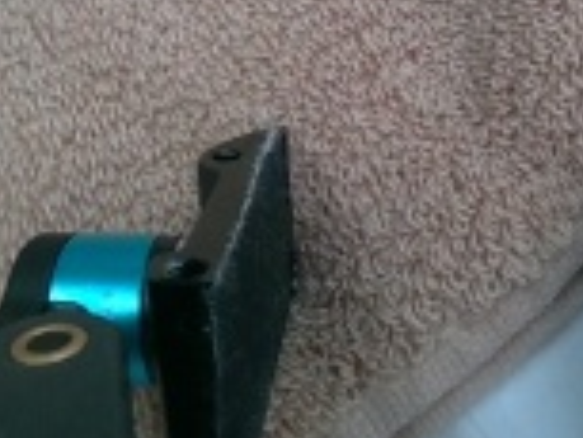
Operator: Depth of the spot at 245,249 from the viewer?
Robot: 3 inches
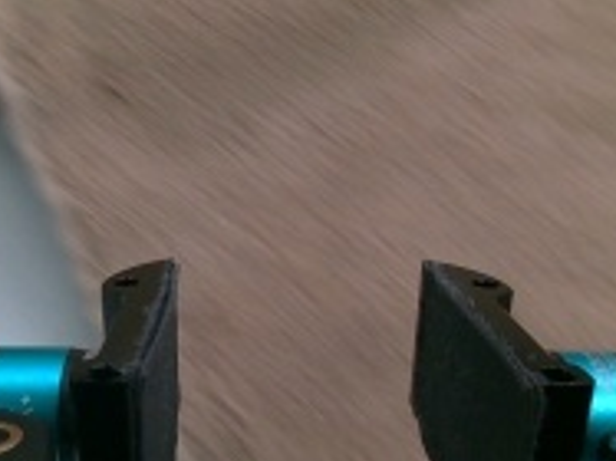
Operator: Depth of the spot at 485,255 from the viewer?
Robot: 7 inches
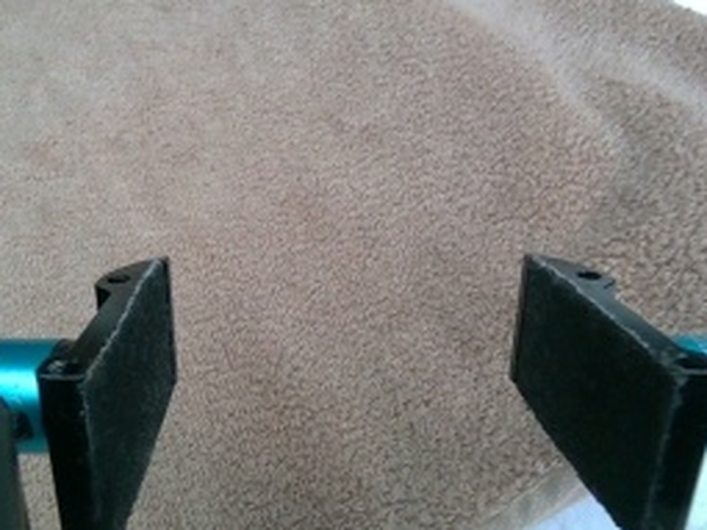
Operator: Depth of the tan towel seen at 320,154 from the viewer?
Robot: 8 inches
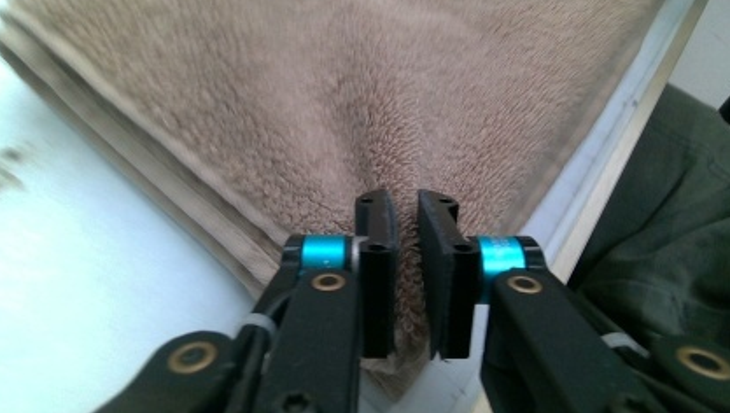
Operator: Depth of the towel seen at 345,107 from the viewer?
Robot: 6 inches
